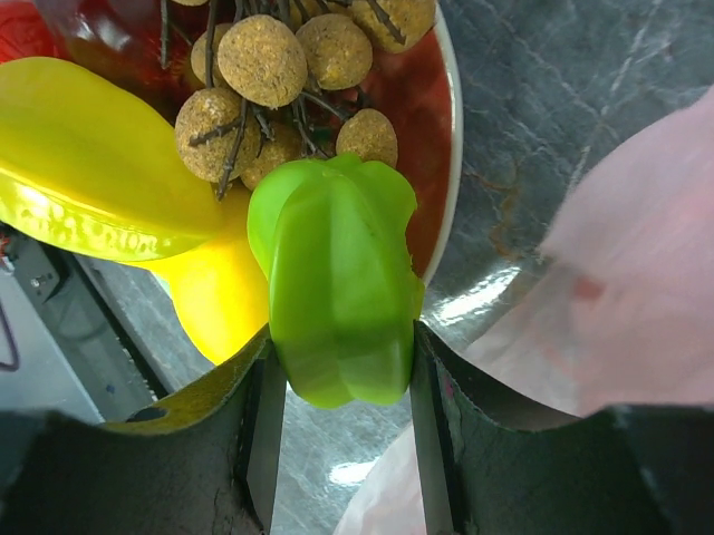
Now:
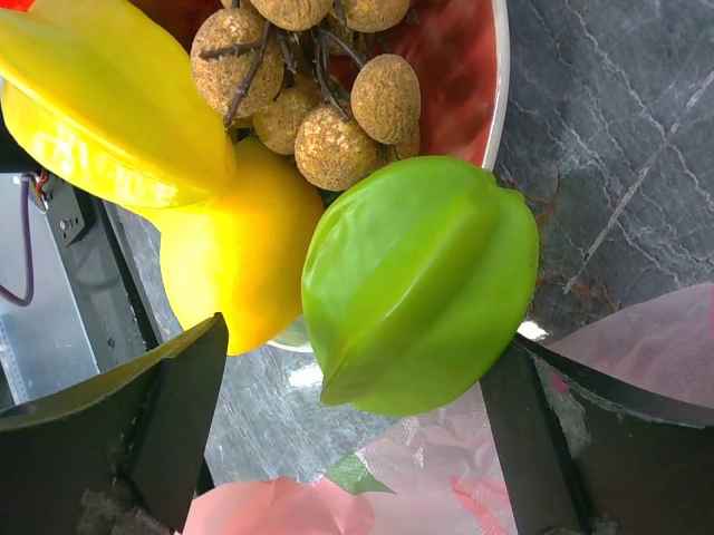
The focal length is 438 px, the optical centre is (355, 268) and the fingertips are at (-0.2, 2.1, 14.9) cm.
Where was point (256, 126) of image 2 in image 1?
[238, 178]
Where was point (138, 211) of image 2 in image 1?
[141, 264]
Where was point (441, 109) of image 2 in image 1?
[405, 128]
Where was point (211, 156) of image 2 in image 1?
[200, 204]
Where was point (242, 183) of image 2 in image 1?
[231, 222]
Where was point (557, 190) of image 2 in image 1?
[516, 176]
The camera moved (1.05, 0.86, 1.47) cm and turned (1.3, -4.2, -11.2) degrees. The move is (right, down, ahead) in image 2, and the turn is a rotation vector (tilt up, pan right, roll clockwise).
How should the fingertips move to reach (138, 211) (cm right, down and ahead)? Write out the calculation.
Same point in image 1: (141, 264)
Lens distortion: small
Corrected for the turn = (141, 264) rotated by (-1.3, 4.2, 11.2) degrees = (183, 237)
Shift in x = 183 - 138 = 45 px
Pixels from centre = 183 - 355 = -172 px
Depth = (focal length × move right - pixels from centre × move ahead) / shift = (438 × 1.05 - (-172) × 1.47) / 45 = (459.9 - (-252.84)) / 45 = 712.74 / 45 = 15.8 cm
Right of the camera = (x - centre x) × depth / focal length = (138 - 355) × 15.8 / 438 = -7.8 cm
Down from the camera = (y - centre y) × depth / focal length = (211 - 268) × 15.8 / 438 = -2.1 cm
From the fingertips = (right, down, depth) - fingertips = (-7.8, -2.1, 15.8) - (-0.2, 2.1, 14.9) = (-7.6, -4.2, 0.9) cm
Would the fingertips close on that exact spot? no
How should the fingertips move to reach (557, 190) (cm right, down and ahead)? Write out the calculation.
Same point in image 1: (516, 176)
Lens distortion: small
Corrected for the turn = (516, 176) rotated by (-1.3, 4.2, 11.2) degrees = (567, 221)
Shift in y = 221 - 190 = 31 px
Pixels from centre = 221 - 268 = -47 px
Depth = (focal length × move down - pixels from centre × move ahead) / shift = (438 × 0.86 - (-47) × 1.47) / 31 = (376.68 - (-69.09)) / 31 = 445.77 / 31 = 14.4 cm
Right of the camera = (x - centre x) × depth / focal length = (557 - 355) × 14.4 / 438 = 6.6 cm
Down from the camera = (y - centre y) × depth / focal length = (190 - 268) × 14.4 / 438 = -2.6 cm
From the fingertips = (right, down, depth) - fingertips = (6.6, -2.6, 14.4) - (-0.2, 2.1, 14.9) = (6.8, -4.7, -0.5) cm
Would the fingertips close on that exact spot? no
